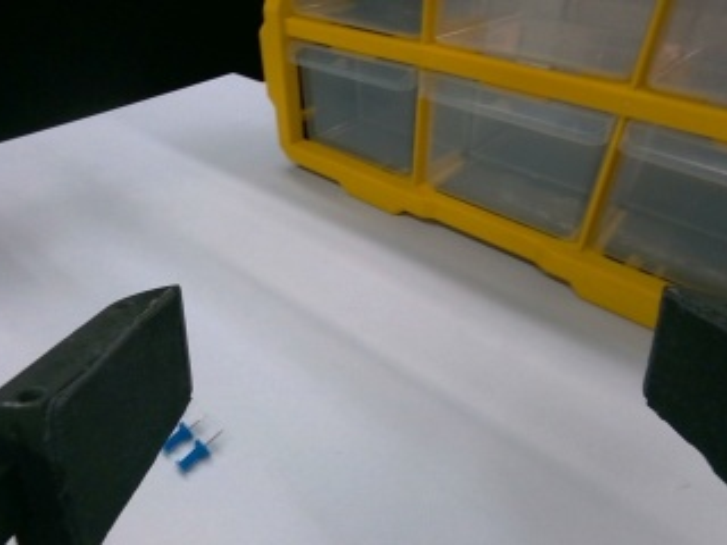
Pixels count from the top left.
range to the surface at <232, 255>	330 mm
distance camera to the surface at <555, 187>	282 mm
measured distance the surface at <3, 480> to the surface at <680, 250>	284 mm
